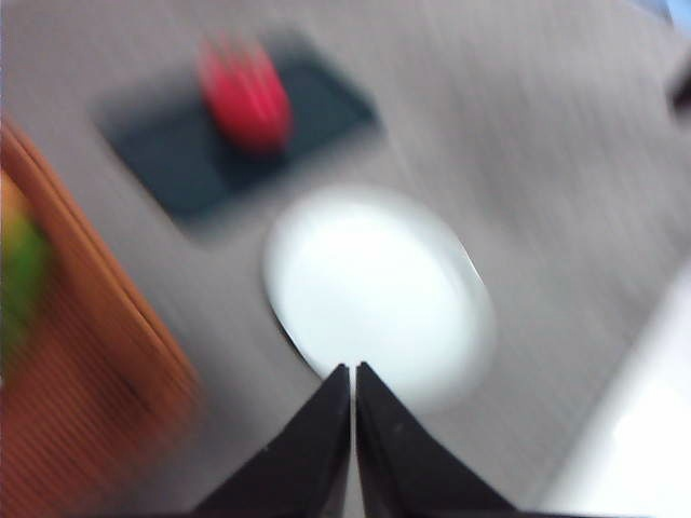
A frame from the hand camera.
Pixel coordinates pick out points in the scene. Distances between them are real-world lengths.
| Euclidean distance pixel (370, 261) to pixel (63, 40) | 46.2 centimetres |
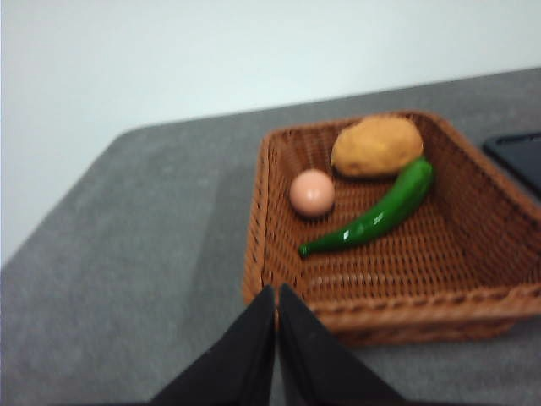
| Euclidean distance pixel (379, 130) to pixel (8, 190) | 73.9 centimetres |
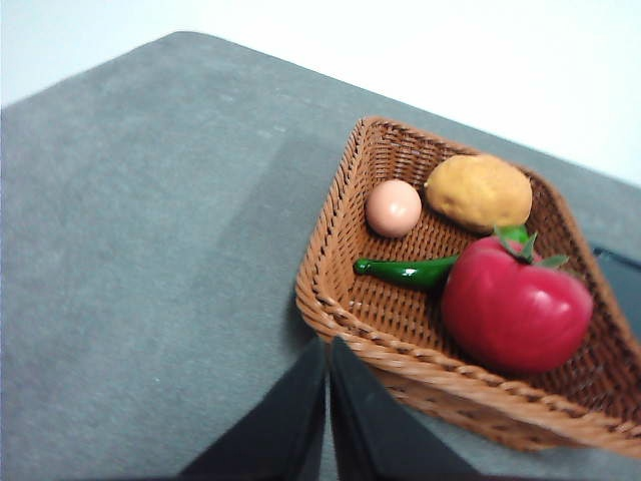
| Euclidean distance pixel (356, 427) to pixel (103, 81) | 47.4 centimetres |
